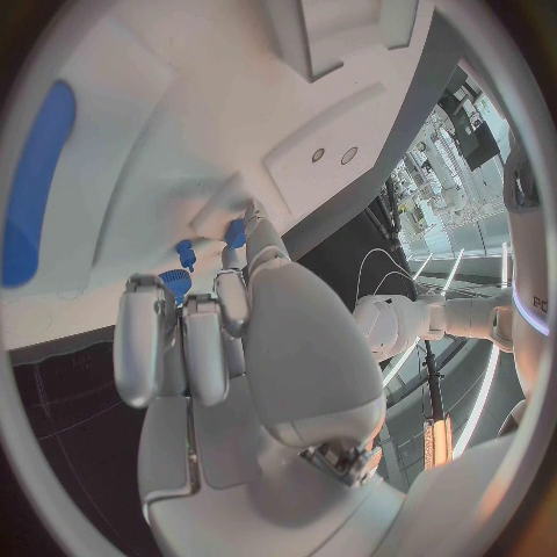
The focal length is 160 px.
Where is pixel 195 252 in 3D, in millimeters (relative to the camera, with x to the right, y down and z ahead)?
(-80, -21, 147)

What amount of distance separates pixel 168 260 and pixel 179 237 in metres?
0.029

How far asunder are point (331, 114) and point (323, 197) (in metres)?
0.126

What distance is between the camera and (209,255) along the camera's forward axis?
0.172 meters

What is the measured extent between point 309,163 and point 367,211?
2.086 feet

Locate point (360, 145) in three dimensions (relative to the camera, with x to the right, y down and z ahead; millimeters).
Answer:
(90, -110, 125)

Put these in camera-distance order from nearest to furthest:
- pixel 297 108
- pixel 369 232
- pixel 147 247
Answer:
pixel 297 108, pixel 147 247, pixel 369 232

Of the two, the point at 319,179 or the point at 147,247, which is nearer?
the point at 147,247

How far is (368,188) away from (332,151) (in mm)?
284

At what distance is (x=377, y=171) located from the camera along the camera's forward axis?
0.239 m

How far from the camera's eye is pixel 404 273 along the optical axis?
58.0 centimetres

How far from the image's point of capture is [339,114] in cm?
8.2

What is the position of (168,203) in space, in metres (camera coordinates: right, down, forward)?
(-0.064, -0.037, 0.079)

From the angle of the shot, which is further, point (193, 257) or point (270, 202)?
point (270, 202)

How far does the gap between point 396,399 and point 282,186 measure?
11.701ft

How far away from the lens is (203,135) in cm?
6.0

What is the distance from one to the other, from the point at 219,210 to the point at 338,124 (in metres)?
0.103

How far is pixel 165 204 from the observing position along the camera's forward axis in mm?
78

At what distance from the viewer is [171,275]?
0.141 metres

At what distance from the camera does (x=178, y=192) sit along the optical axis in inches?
3.06

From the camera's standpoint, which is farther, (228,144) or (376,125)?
(376,125)

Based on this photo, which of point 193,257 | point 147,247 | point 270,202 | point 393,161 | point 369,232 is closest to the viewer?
point 147,247

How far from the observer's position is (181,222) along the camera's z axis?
0.100m
